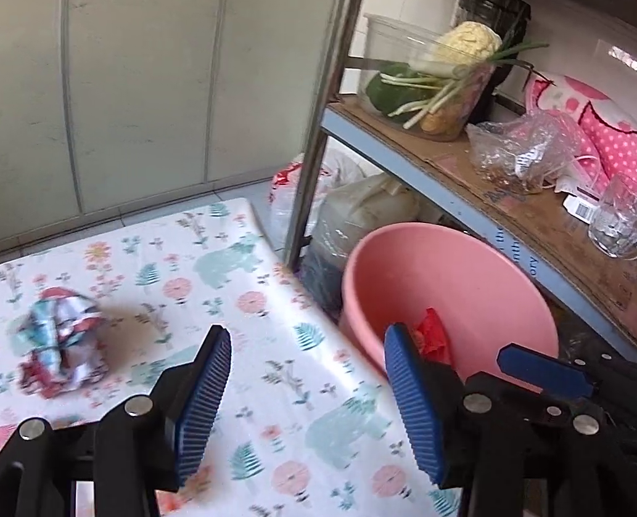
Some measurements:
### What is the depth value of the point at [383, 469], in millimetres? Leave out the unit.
211

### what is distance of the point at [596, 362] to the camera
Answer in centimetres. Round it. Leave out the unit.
17

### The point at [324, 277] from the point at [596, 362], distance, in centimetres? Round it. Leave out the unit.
58

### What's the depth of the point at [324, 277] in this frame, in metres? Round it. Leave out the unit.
0.72

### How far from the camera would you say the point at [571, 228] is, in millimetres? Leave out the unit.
424

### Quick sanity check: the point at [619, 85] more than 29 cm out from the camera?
yes

